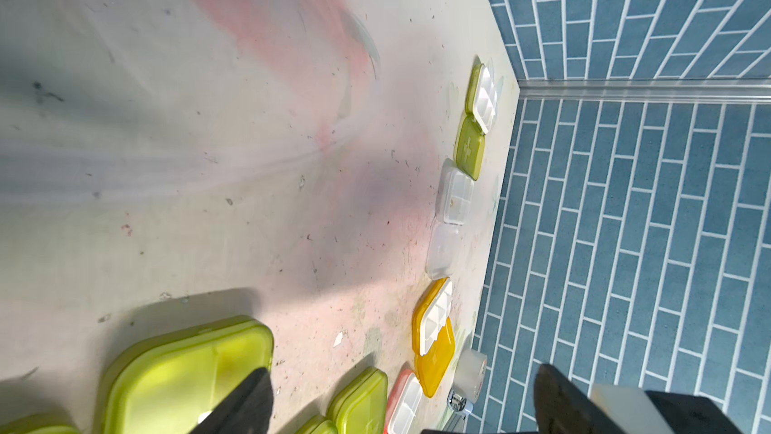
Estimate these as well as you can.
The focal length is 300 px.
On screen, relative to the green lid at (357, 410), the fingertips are higher.
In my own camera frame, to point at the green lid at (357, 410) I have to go down.
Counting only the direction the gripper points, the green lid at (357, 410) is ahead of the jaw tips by 3.8 inches.
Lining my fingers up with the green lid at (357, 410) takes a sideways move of 1.6 inches left.
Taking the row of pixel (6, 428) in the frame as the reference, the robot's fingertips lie above it.
